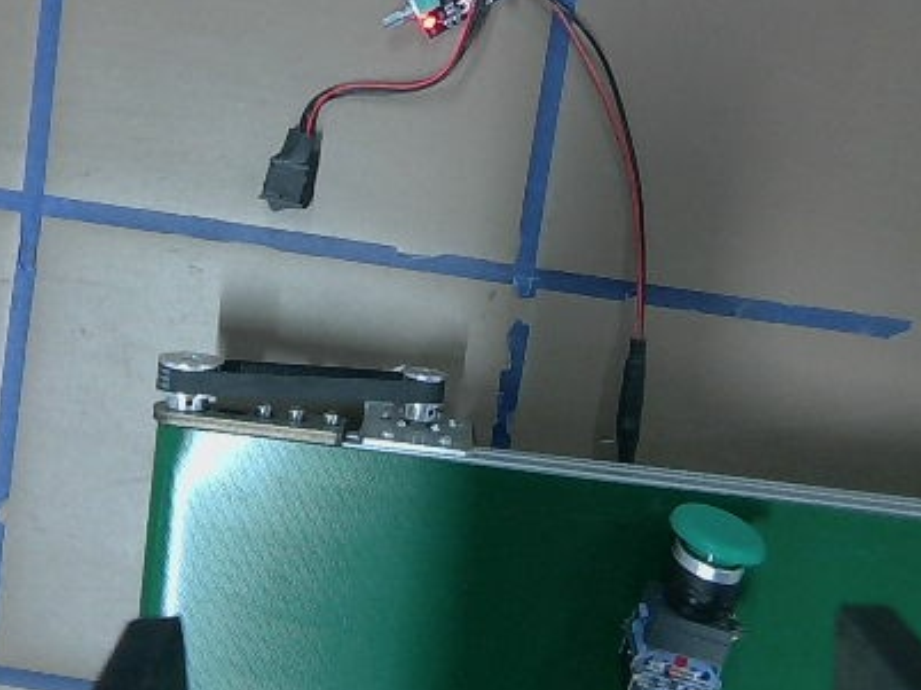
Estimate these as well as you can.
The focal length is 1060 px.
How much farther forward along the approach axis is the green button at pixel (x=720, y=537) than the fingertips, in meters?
0.256

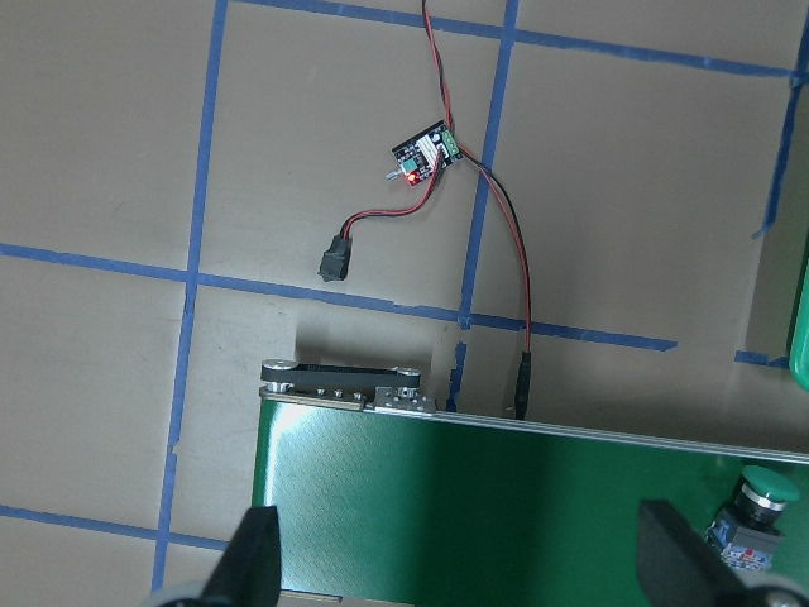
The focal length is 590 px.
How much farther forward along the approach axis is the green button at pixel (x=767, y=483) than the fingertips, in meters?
0.258

